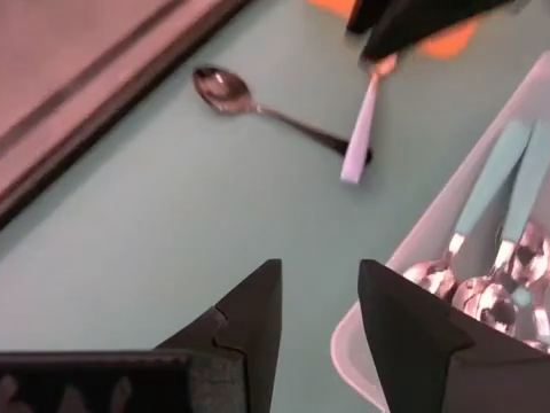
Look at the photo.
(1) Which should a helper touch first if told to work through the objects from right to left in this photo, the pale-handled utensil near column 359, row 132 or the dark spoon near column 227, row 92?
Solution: the pale-handled utensil
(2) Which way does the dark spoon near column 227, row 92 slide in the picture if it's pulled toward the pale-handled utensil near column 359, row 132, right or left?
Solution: right
